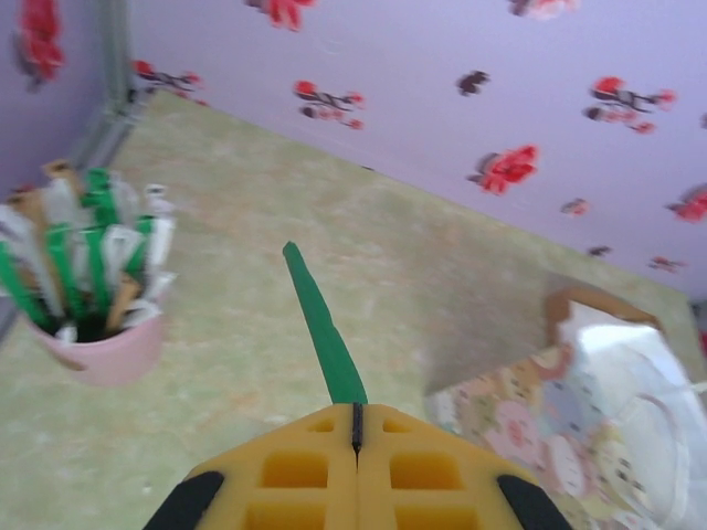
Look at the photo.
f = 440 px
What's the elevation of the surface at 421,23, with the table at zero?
0.259 m
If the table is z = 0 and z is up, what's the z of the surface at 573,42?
0.319 m
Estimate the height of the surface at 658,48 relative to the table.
0.356 m
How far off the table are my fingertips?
0.443 m
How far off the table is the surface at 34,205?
0.231 m
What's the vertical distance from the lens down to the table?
0.534 m
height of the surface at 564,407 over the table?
0.234 m
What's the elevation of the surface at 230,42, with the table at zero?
0.125 m
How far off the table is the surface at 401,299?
0.000 m
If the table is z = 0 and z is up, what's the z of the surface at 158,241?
0.202 m
